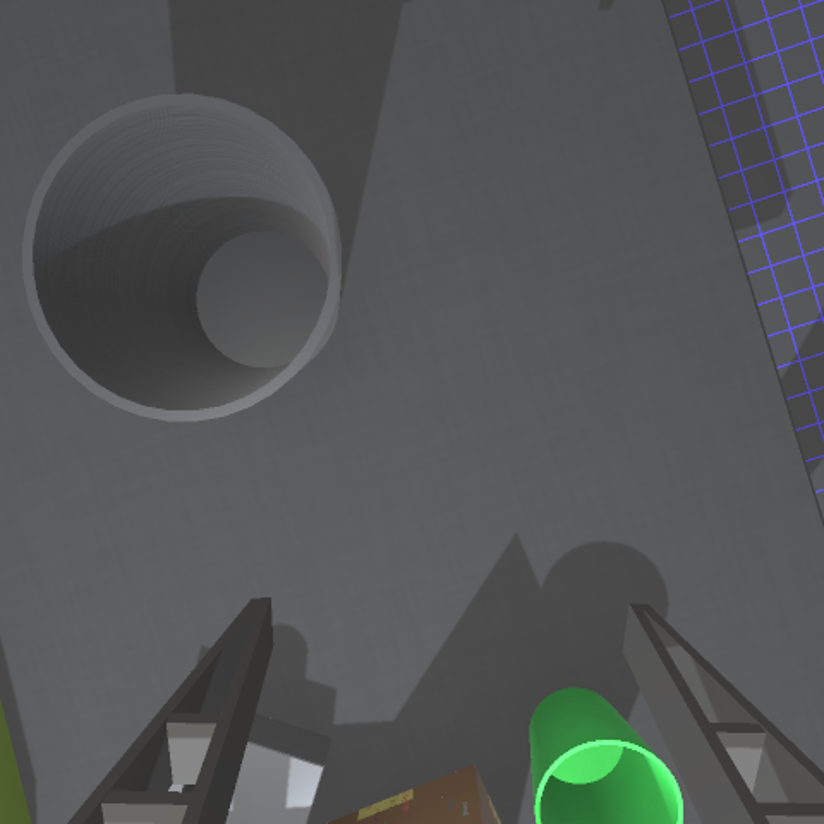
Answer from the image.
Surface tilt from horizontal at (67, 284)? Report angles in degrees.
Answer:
approx. 82 deg
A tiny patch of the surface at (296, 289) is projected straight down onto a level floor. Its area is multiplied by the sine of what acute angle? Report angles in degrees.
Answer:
approx. 90 deg
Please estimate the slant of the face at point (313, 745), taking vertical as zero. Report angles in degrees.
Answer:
approx. 0 deg
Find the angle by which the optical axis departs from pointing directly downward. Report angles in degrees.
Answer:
approx. 3 deg
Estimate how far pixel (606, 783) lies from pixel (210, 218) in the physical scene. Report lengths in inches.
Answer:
approx. 10.8 inches
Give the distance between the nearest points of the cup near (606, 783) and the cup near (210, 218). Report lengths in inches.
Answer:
approx. 6.3 inches
